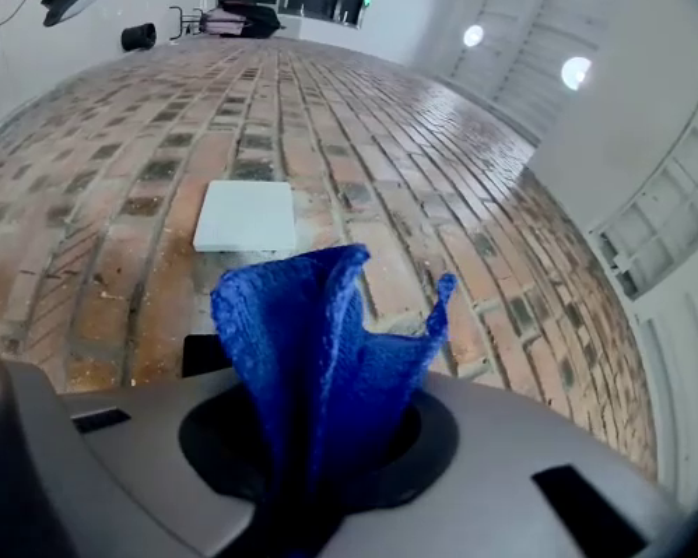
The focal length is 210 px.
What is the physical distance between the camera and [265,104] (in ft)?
1.102

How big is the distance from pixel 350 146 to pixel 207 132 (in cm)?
23.8

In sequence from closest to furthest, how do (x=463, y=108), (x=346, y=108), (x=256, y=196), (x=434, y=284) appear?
(x=256, y=196) < (x=434, y=284) < (x=346, y=108) < (x=463, y=108)

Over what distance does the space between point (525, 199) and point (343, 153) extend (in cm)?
53.0

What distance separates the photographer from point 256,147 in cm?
24.8

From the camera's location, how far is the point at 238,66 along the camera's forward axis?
48.4 cm

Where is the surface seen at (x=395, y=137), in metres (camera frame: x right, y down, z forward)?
(0.106, -0.304, 0.396)

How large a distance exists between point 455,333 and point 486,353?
0.141 ft

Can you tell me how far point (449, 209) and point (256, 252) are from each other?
11.25 inches

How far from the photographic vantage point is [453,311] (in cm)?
20.8

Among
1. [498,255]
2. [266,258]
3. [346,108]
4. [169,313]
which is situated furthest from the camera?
[346,108]

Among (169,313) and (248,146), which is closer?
(169,313)

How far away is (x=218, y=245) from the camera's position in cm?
15.6

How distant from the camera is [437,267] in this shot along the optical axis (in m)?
0.230

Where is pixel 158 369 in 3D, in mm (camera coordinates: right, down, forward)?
(-125, 65, 106)

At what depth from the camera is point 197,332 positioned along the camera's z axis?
12.7 centimetres

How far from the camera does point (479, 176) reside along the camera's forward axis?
426mm

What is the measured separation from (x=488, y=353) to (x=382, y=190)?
0.234 m

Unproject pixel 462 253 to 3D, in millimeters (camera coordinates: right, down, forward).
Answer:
(148, -30, 258)

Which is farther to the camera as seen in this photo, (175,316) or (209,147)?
(209,147)

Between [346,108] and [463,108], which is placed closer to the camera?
[346,108]

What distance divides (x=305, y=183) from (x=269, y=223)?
87 millimetres

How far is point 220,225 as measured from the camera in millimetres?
163
